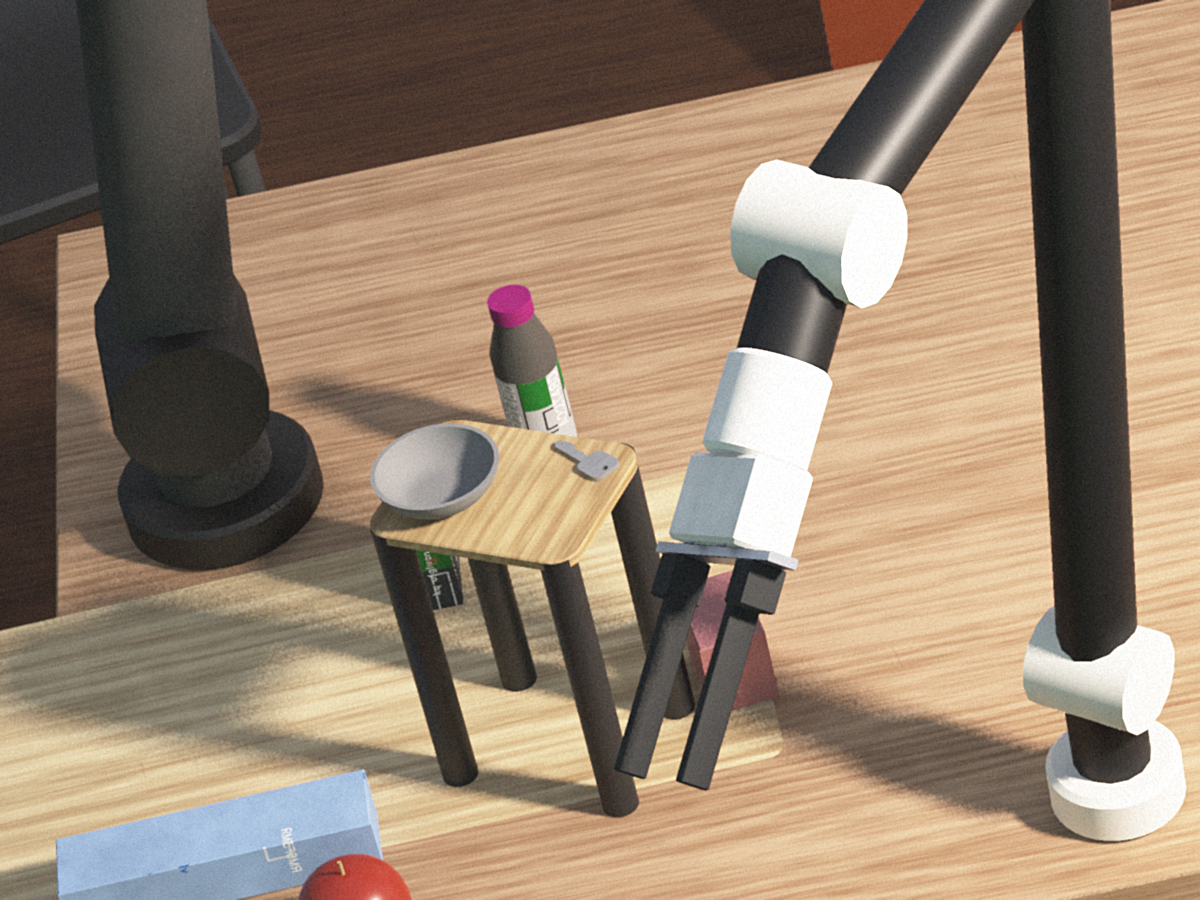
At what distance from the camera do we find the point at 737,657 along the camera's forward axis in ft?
7.157

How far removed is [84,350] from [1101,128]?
1065 millimetres

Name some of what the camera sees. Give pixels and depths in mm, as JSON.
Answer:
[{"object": "bowl", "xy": [435, 470], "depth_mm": 2681}, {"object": "key", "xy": [591, 463], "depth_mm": 2659}]

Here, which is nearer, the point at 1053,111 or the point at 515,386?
the point at 1053,111

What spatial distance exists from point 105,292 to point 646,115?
52.1 centimetres

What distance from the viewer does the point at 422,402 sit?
3.095 metres

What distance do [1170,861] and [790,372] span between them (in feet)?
1.834

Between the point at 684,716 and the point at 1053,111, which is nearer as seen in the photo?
the point at 1053,111

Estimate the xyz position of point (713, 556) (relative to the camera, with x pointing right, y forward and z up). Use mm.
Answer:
(58, 2213, -54)

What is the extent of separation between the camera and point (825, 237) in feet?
7.230

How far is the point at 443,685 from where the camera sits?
273.0 centimetres

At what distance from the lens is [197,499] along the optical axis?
299.1 cm

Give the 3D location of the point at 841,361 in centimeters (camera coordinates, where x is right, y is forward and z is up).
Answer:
(16.8, 304.2, 6.2)

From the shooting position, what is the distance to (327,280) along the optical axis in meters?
3.228

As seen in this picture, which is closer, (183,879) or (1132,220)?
(183,879)

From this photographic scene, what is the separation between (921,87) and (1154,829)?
59.1cm

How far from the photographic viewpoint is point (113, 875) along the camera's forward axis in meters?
2.723

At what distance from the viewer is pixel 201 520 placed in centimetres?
298.3
